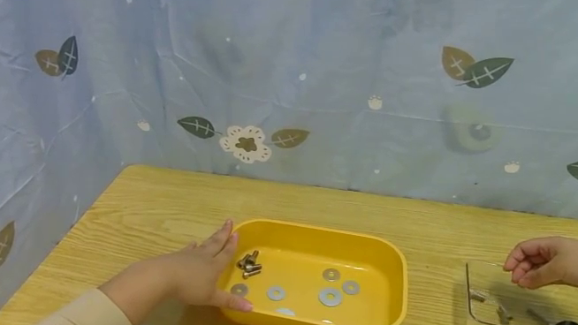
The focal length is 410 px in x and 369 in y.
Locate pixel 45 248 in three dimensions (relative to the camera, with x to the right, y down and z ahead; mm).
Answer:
(-360, 141, 595)

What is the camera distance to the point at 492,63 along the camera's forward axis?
549 millimetres

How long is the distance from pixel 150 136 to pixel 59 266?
11.34 inches

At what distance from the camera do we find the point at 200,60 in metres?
0.624

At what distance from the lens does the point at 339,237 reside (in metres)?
0.632

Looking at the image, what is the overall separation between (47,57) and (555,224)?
0.827 meters

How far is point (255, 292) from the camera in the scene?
552mm

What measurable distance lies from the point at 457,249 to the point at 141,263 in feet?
1.529

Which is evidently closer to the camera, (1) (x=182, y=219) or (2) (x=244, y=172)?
(1) (x=182, y=219)

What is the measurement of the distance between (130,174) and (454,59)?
0.588 metres

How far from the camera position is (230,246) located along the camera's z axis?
540 millimetres

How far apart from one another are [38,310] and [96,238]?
14.0 cm

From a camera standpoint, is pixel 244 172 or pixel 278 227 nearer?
pixel 278 227

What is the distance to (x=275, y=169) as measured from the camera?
2.471ft

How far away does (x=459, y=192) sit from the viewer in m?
0.713

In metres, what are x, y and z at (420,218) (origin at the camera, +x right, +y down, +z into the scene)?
(0.222, 0.106, 0.693)

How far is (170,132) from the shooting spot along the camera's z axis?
0.733m

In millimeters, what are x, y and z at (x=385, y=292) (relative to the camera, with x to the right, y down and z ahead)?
(132, 198, 556)

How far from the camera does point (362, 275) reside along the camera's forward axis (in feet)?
1.900

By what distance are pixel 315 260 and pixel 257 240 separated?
3.67 inches
